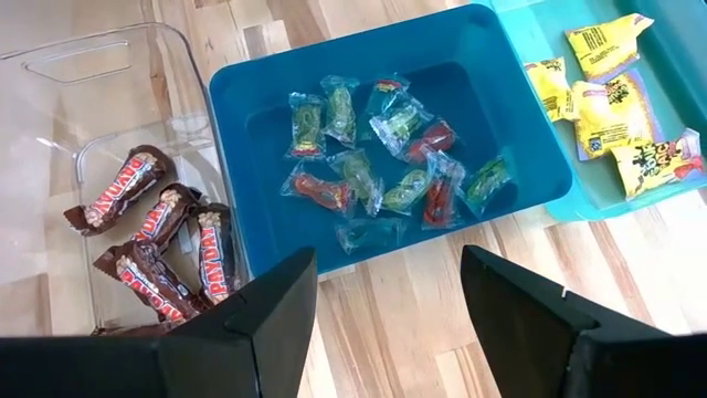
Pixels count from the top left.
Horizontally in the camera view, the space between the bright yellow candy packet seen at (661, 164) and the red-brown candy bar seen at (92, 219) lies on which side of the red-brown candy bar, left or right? Right.
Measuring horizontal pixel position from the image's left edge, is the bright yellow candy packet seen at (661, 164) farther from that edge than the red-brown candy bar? Yes.
